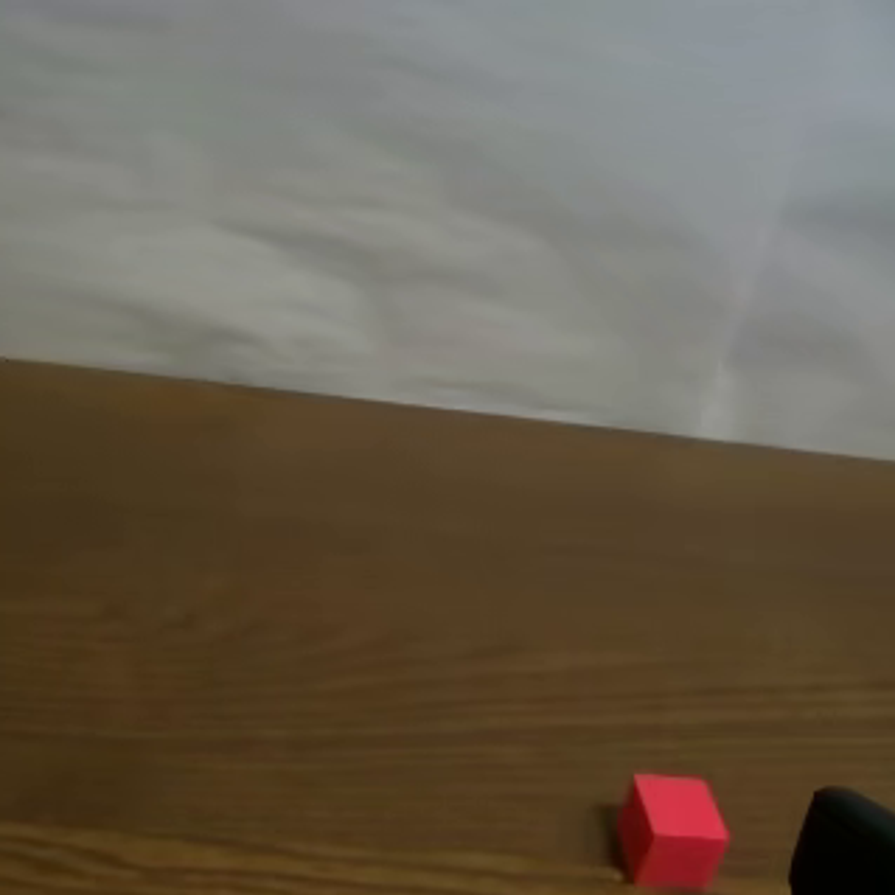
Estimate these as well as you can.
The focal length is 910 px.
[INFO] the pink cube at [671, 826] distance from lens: 0.30 m.
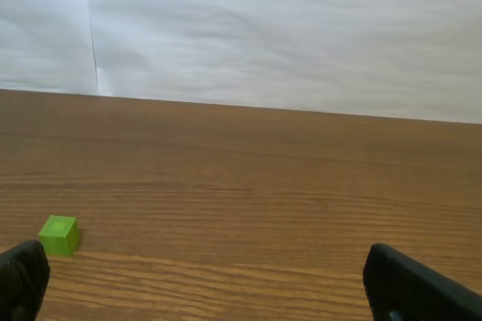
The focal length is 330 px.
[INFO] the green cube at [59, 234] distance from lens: 0.30 m.
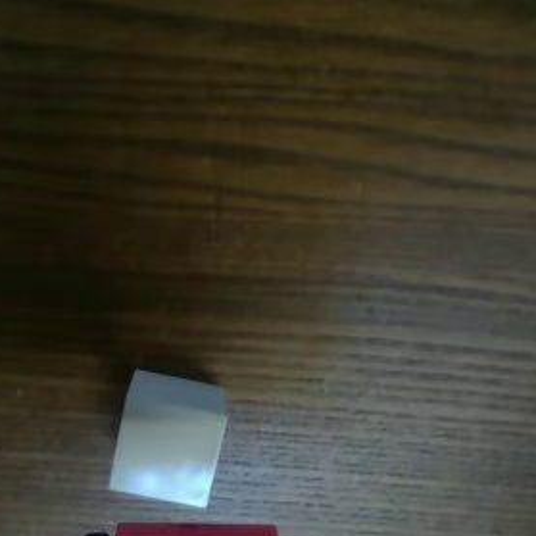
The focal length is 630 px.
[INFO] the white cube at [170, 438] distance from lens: 0.16 m.
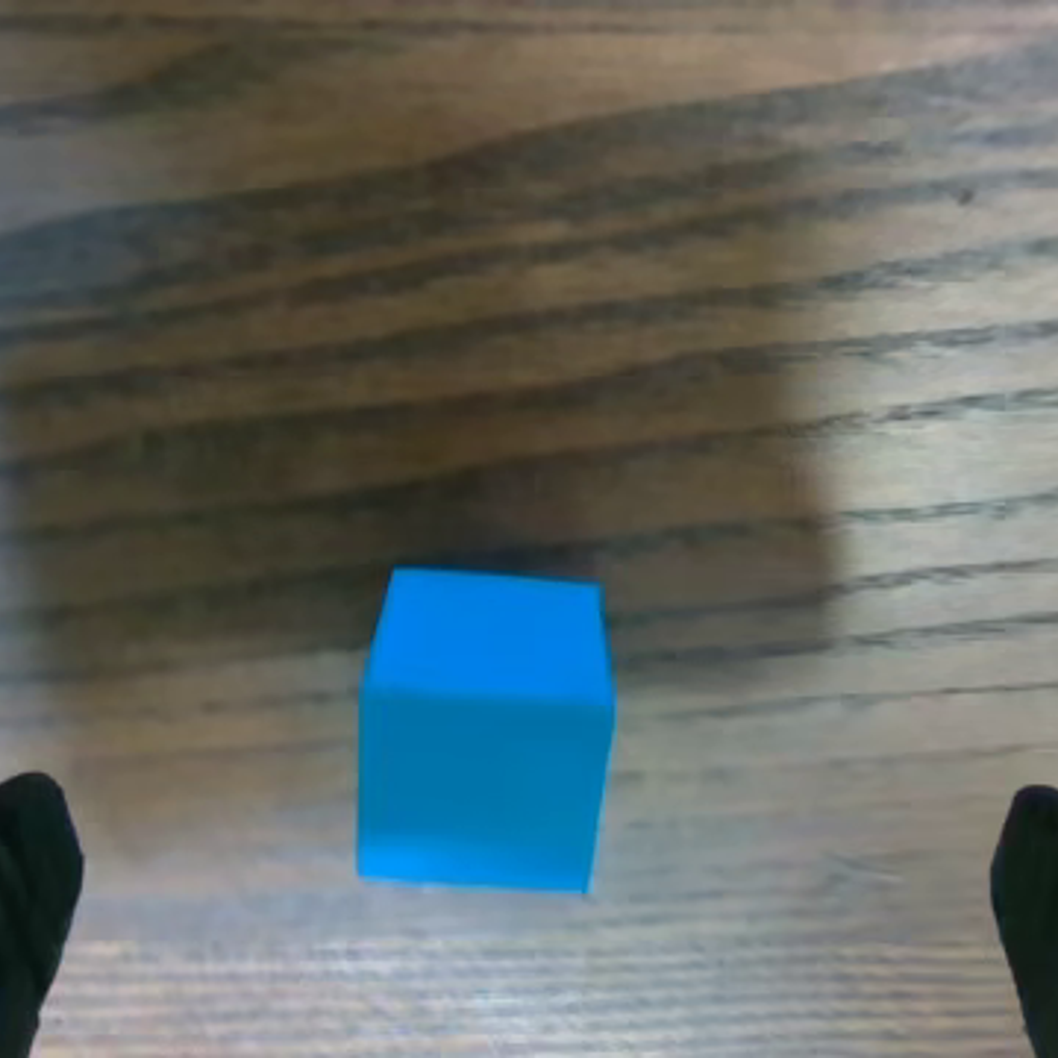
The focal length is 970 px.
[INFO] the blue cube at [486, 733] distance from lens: 0.10 m.
